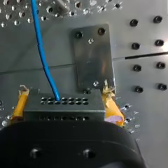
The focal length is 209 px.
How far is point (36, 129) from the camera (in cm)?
8.5
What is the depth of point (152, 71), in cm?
29.1
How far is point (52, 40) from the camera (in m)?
0.303
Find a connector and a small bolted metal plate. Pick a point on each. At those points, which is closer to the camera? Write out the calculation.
Connector: pixel (63, 103), depth ≈ 11.8 cm
Small bolted metal plate: pixel (92, 57), depth ≈ 29.5 cm
Depths: 11.8 < 29.5
Closer: connector
